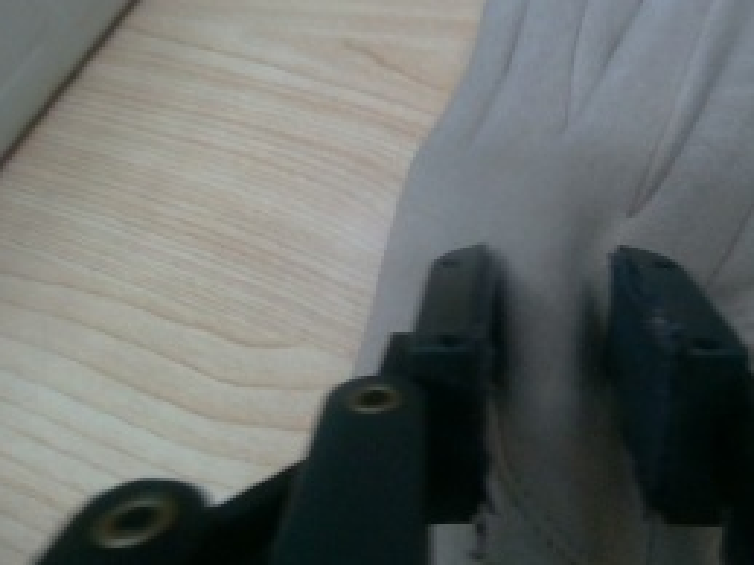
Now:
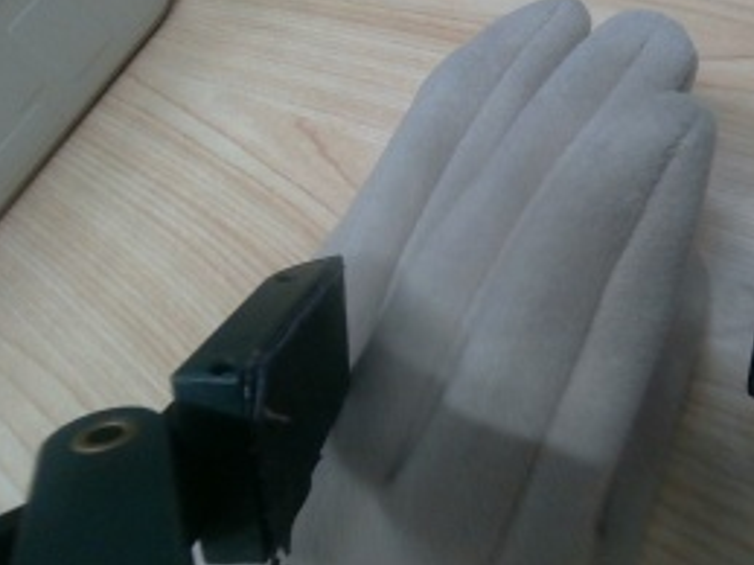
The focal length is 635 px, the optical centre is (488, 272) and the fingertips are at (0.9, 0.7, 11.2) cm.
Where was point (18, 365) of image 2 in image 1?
[71, 302]
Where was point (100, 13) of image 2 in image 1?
out of view
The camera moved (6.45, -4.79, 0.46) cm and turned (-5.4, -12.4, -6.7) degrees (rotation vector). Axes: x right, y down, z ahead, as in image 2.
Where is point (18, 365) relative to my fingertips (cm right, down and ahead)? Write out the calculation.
In image 1: (71, 302)
Lens distortion: small
With the camera's turn undone = (71, 302) rotated by (5.4, 12.4, 6.7) degrees = (247, 206)
Disparity in x = 247 − 18 = 229 px
Pixels from centre = 247 − 488 = -241 px
Depth = (focal length × move right − pixels from centre × move ahead) ÷ disparity = (635 × 6.45 − (-241) × 0.46) ÷ 229 = (4095.75 − (-110.86)) ÷ 229 = 4206.61 ÷ 229 = 18.4 cm
Right of the camera = (x − centre x) × depth ÷ focal length = (18 − 488) × 18.4 ÷ 635 = -13.6 cm
Down from the camera = (y − centre y) × depth ÷ focal length = (365 − 272) × 18.4 ÷ 635 = 2.7 cm
Offset = (right, down, depth) − fingertips = (-13.6, 2.7, 18.4) − (0.9, 0.7, 11.2) = (-14.5, 2.0, 7.2) cm
Between the fingers? no
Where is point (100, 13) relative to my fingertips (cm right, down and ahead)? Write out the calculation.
In image 1: out of view, so can't triangulate
Depth ≈ 21.6 cm
Right of the camera = (x − centre x) × depth ÷ focal length = (100 − 488) × 21.6 ÷ 635 = -13.2 cm
Down from the camera = (y − centre y) × depth ÷ focal length = (13 − 272) × 21.6 ÷ 635 = -8.8 cm
Offset = (right, down, depth) − fingertips = (-13.2, -8.8, 21.6) − (0.9, 0.7, 11.2) = (-14.1, -9.5, 10.4) cm
Between the fingers? no
